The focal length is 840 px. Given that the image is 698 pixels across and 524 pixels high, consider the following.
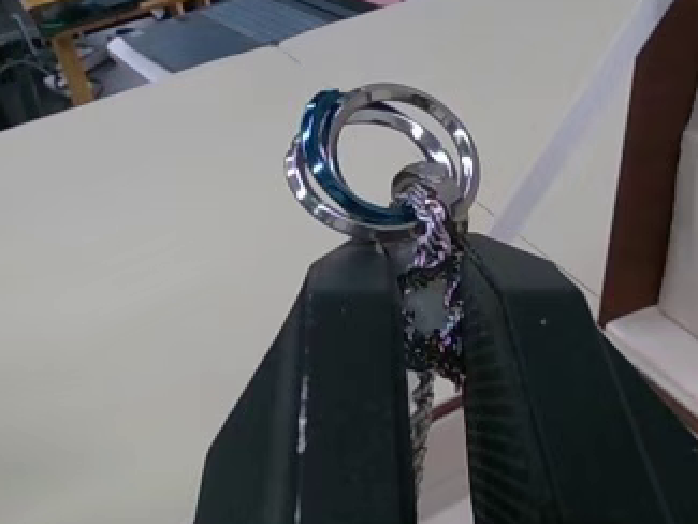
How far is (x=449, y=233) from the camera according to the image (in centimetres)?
9.8

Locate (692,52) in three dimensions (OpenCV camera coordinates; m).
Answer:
(0.092, -0.056, 0.219)

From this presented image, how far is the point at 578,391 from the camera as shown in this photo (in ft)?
0.228

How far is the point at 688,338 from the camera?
0.249m

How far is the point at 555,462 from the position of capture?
0.064m

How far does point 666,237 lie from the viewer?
0.250 meters

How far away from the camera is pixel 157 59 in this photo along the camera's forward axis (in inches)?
43.27

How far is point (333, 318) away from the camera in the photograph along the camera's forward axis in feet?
0.244

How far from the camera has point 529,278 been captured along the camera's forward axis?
0.273ft

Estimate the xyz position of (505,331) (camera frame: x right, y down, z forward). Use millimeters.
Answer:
(14, 6, 75)

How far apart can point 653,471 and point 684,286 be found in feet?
0.667

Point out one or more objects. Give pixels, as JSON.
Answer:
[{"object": "chain", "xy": [422, 256]}]
